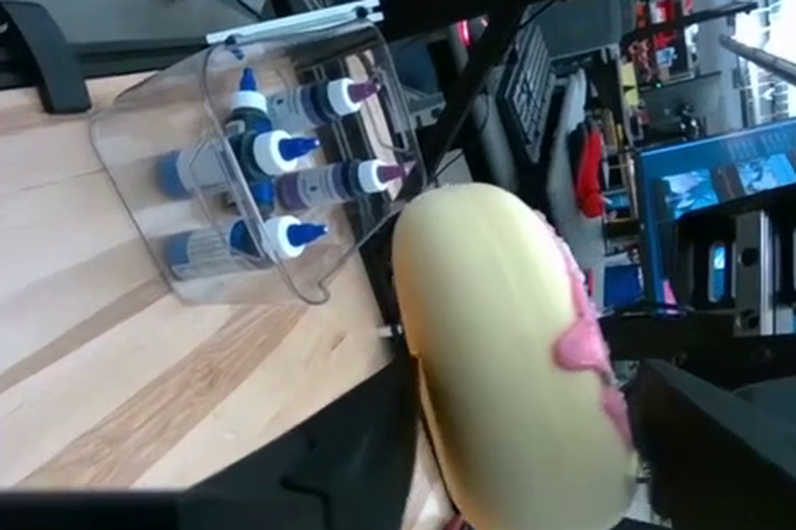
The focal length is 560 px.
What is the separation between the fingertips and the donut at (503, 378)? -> 1.7 cm
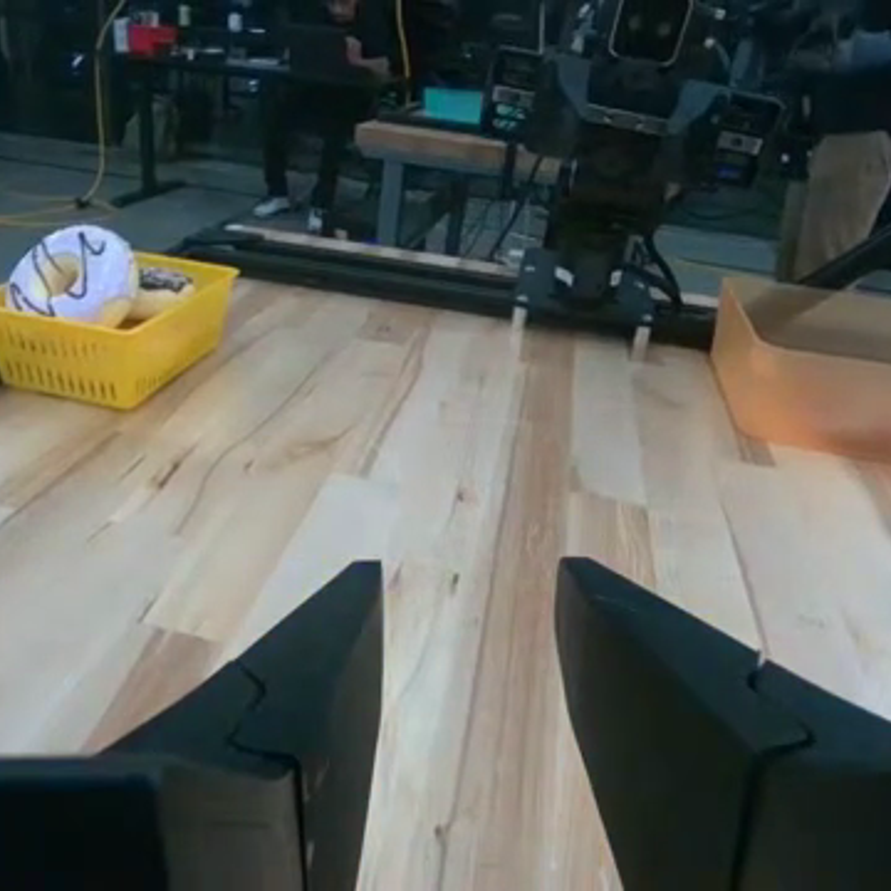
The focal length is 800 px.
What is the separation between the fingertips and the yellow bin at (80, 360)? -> 42.7 cm
